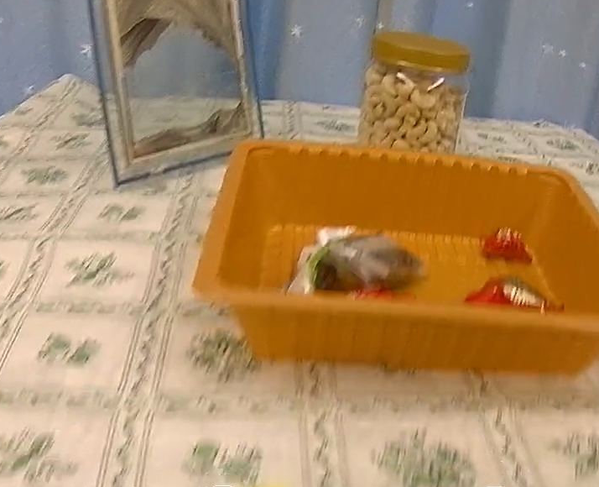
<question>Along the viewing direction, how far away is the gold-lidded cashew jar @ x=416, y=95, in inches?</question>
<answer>21.8</answer>
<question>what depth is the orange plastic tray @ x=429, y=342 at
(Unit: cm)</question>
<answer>33.9</answer>
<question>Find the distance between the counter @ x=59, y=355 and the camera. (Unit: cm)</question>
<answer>35.5</answer>
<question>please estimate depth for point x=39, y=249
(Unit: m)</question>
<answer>0.453</answer>
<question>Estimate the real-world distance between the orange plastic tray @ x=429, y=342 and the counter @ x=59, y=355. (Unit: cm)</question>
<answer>21.8</answer>
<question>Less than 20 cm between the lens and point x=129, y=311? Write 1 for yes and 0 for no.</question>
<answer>0</answer>
